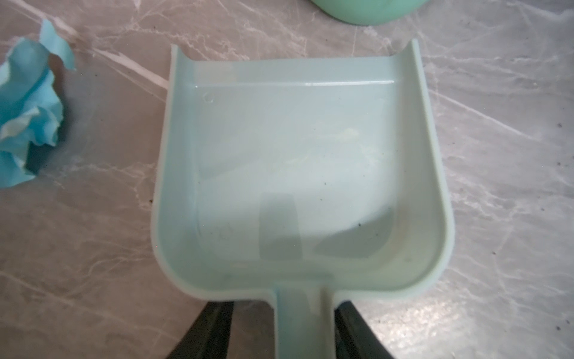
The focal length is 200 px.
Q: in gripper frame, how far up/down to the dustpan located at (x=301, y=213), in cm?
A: Up by 2.6 centimetres
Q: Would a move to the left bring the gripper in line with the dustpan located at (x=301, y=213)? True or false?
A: False
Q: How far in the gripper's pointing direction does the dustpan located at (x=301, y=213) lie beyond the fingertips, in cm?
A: 2.2 centimetres
